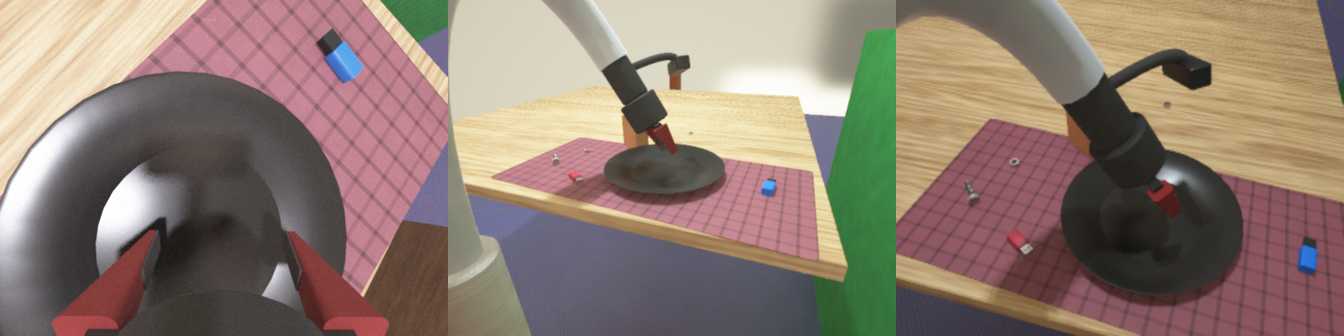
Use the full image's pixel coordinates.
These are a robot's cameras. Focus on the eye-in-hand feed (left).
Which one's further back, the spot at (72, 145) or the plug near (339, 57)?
the plug near (339, 57)
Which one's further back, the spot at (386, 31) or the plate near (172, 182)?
the spot at (386, 31)
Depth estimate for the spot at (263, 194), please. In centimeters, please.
around 19.8 cm
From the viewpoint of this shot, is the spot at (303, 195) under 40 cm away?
yes
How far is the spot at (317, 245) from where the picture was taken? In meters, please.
around 0.199 m
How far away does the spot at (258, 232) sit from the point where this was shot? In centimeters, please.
around 19.4 cm
